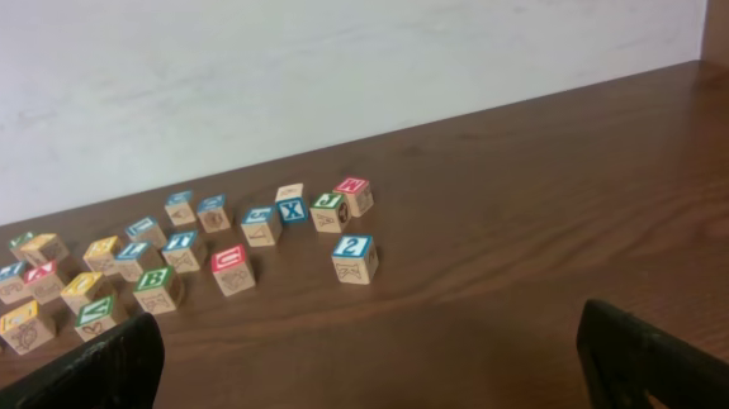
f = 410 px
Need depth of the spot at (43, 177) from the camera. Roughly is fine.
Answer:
60 cm
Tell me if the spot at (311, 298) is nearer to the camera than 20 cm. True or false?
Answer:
false
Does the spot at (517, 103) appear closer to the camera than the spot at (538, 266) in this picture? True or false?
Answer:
false
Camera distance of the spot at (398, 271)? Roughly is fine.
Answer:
36 cm
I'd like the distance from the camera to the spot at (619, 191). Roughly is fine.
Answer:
39 cm
